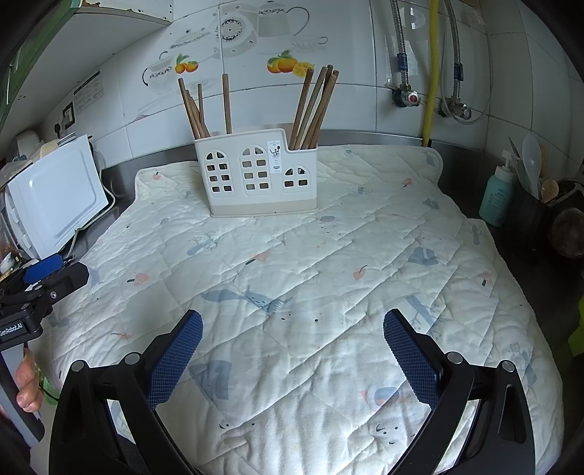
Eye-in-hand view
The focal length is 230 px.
How far from the camera would you say the surface at (x=261, y=70) is, in millimetres? Return JSON.
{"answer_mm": 371}
How far off is the surface at (x=261, y=70) from the surface at (x=388, y=183), in millimetres? Return JSON.
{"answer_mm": 379}
What is the Euclidean distance between the surface at (x=441, y=243) and the surface at (x=476, y=310), in millimetres? Return JSON.
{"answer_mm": 123}
